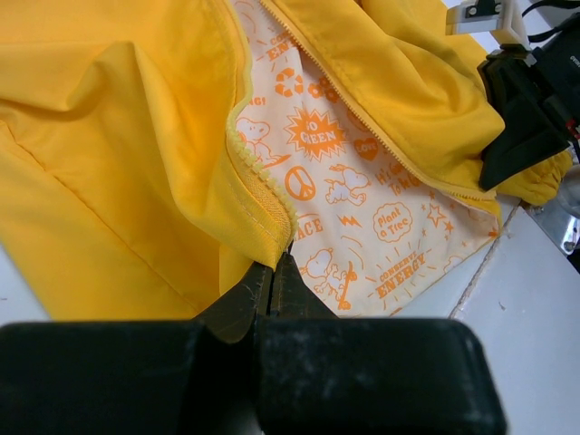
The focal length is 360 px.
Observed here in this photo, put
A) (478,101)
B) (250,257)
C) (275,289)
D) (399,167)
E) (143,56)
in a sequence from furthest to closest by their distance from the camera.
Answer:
(399,167) → (478,101) → (143,56) → (250,257) → (275,289)

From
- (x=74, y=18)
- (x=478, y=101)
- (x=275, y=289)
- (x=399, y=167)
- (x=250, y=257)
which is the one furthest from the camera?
(x=399, y=167)

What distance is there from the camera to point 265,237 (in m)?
0.128

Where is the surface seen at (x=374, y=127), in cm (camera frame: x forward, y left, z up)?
(32.5, -7.5, 8.3)

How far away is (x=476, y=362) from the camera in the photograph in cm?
3.3

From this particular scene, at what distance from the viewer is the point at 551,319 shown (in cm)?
39.1

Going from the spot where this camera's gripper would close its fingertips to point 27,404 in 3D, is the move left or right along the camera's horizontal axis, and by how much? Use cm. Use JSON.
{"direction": "left", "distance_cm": 1.6}

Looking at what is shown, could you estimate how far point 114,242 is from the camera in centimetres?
24.8

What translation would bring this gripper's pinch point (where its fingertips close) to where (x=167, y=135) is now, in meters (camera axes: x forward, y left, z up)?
(0.055, 0.066, 0.066)

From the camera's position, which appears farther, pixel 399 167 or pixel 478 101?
pixel 399 167

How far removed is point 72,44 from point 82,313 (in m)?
0.187

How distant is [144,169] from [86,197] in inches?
1.74

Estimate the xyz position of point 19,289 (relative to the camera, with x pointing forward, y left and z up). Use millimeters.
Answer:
(235, 184, -48)

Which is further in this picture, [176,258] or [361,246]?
[361,246]

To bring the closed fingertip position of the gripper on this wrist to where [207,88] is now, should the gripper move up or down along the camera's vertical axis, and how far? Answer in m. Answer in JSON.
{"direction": "up", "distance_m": 0.110}

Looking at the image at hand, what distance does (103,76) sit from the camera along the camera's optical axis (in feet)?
0.807

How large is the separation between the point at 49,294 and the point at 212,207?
16.5 cm

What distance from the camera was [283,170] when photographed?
0.316 meters

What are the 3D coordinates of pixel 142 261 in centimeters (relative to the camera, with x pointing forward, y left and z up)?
(25.1, 10.7, -3.1)

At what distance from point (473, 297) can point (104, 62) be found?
15.19 inches

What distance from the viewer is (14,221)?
0.766ft

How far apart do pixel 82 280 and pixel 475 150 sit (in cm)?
34.8

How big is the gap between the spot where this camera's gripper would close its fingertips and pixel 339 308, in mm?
179

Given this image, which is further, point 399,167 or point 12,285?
point 399,167

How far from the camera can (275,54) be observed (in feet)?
1.109

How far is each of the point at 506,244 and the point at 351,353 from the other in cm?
43.2

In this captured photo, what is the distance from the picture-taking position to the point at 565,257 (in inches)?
16.67
